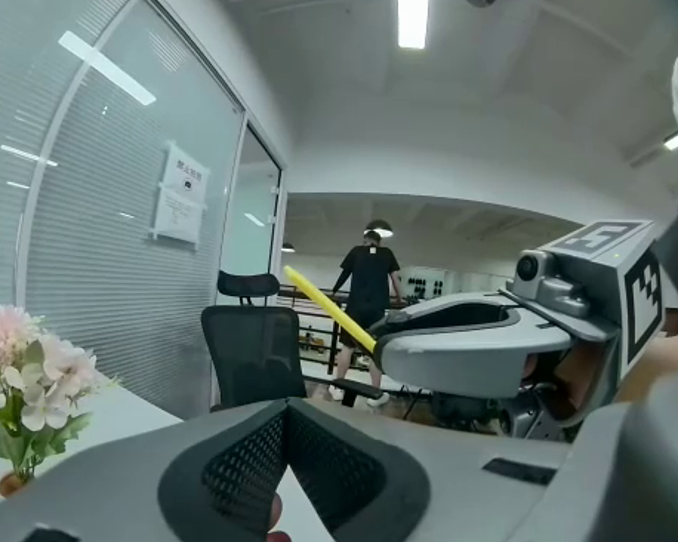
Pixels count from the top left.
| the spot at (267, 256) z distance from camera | 2285 mm. |
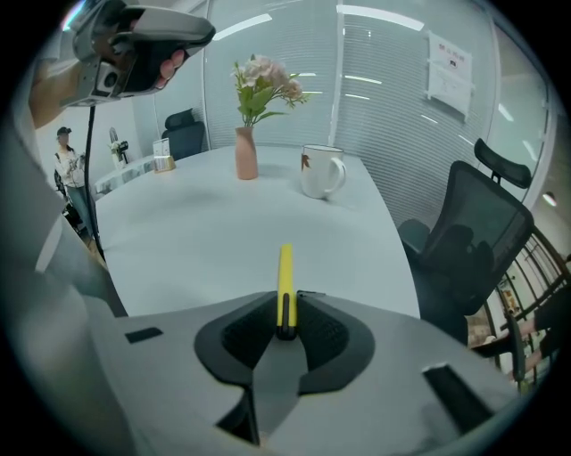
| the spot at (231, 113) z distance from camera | 860 mm. |
